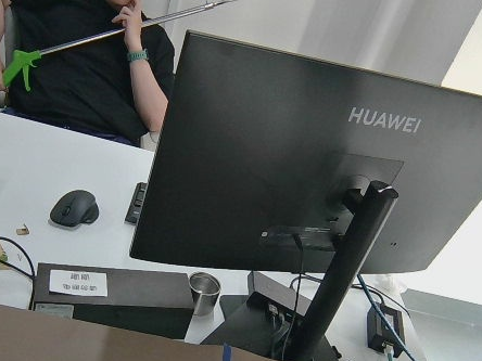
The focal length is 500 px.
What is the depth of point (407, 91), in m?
0.595
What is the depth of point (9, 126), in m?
1.139
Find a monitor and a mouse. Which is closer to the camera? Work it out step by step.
Monitor: pixel (274, 133), depth ≈ 59.0 cm
Mouse: pixel (78, 207), depth ≈ 92.1 cm
Comparison: 59.0 < 92.1
Closer: monitor
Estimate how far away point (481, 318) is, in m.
2.330
